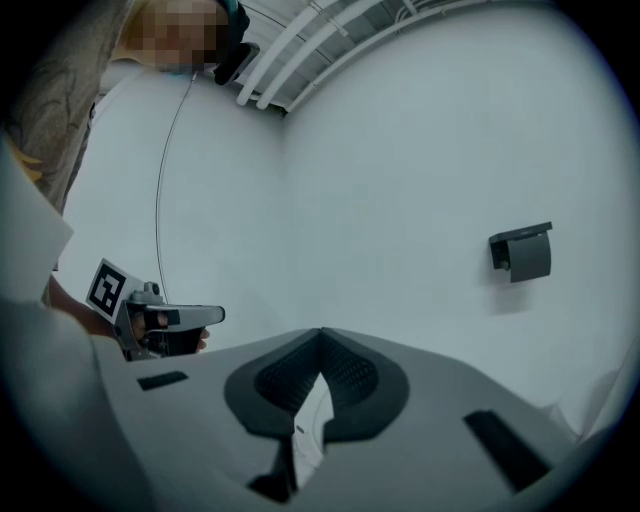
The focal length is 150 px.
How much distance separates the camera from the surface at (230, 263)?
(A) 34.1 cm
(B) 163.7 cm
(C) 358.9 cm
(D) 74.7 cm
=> (D)
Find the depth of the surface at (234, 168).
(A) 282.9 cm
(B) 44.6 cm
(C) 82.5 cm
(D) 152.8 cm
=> (C)
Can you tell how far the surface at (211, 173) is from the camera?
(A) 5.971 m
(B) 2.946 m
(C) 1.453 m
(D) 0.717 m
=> (D)
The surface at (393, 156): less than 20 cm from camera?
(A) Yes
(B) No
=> (B)
